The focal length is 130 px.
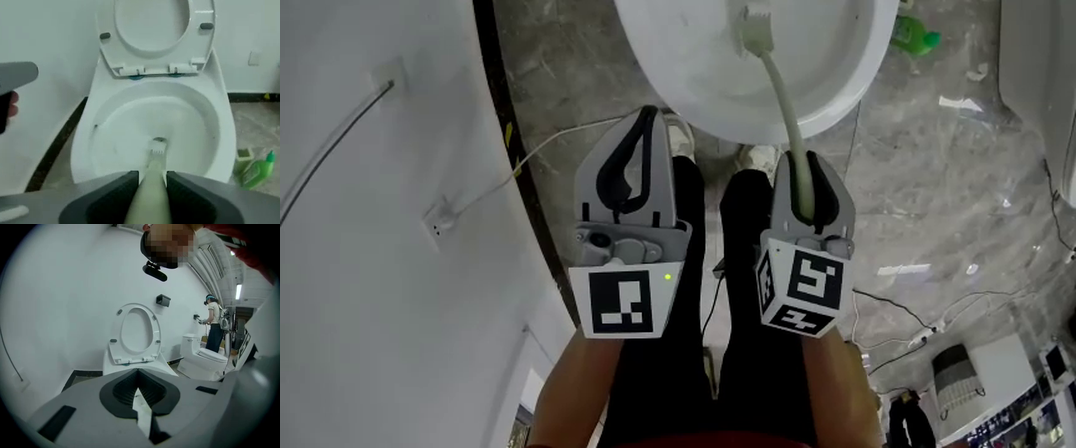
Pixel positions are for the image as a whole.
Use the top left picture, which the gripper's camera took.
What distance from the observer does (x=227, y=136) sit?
0.219 meters

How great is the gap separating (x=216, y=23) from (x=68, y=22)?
0.802m

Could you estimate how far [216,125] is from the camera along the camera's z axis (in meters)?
0.263

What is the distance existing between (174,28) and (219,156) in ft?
1.178

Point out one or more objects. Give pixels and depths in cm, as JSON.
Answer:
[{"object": "seat", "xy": [154, 8], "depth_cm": 32.3}]

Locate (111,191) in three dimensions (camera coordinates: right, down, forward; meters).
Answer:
(-0.019, 0.051, 0.075)

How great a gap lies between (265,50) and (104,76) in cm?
89.0

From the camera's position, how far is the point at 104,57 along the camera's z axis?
42.0 centimetres

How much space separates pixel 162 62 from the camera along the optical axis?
0.385 m

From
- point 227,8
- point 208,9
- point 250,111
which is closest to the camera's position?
point 208,9

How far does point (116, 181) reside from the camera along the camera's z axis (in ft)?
0.291

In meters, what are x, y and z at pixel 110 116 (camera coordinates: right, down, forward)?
(-0.093, 0.016, 0.407)

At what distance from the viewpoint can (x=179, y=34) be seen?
1.097 feet

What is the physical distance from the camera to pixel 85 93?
0.994 m

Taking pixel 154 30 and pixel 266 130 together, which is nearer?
pixel 154 30

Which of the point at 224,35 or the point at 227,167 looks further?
the point at 224,35

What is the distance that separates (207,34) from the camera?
304 millimetres

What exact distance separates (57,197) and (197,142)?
1.114 feet
